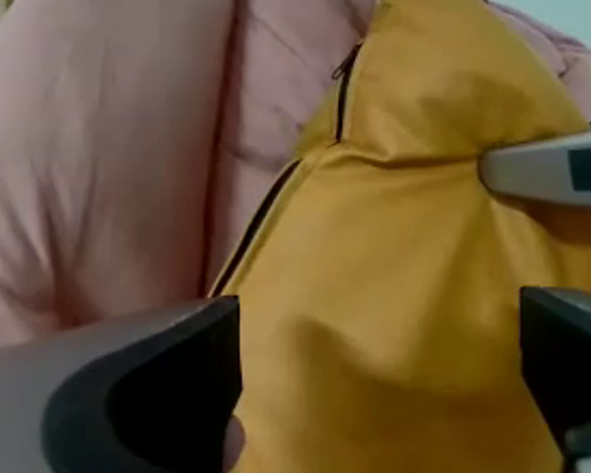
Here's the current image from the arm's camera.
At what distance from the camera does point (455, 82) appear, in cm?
Approximately 14.4 centimeters.

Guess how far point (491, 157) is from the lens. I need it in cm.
Approximately 14.1 centimeters.

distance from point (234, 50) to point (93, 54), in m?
Approximately 0.112 meters.

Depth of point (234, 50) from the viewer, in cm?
Approximately 23.0 centimeters.

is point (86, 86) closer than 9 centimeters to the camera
No.

